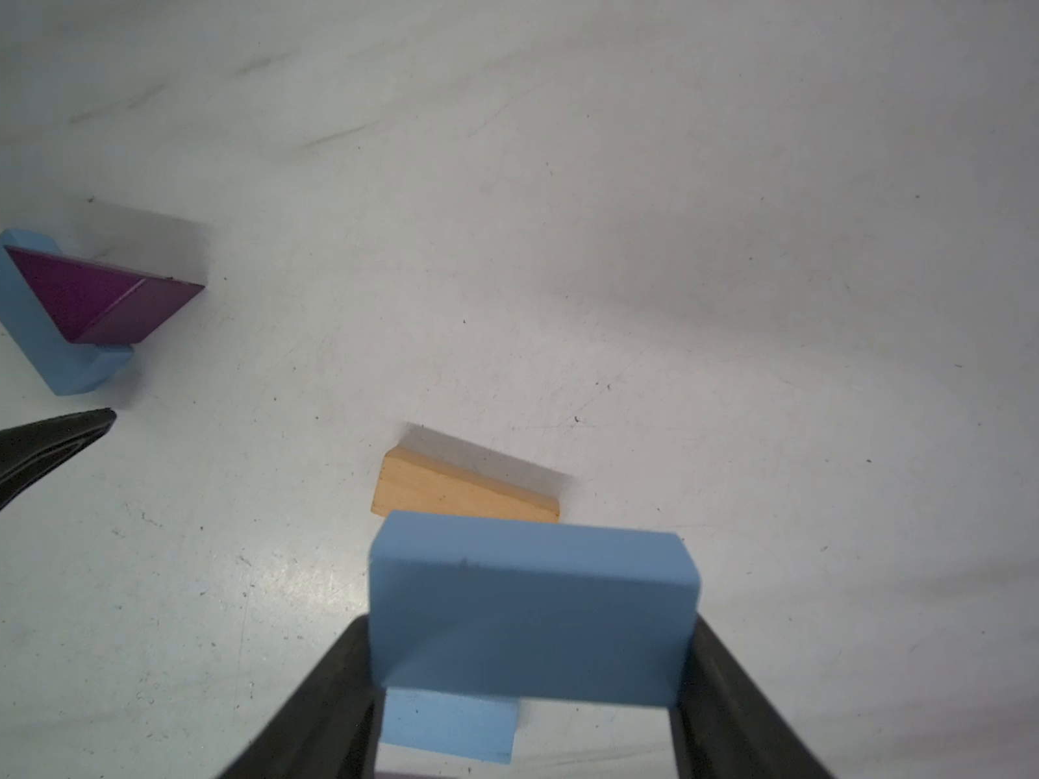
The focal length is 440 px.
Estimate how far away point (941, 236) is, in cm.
17.3
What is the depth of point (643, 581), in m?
0.079
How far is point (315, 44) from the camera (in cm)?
17.7
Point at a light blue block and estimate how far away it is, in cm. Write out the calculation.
Pixel: (512, 609)
Opposite edges: (370, 598), (693, 623)
Size in pixels = √((693 − 370)² + (623 − 598)²) = 324 px
Physical size ≈ 6.0 cm
Distance = focal length × physical size / size in pixels = 440 × 6.0 / 324 = 8.1 cm
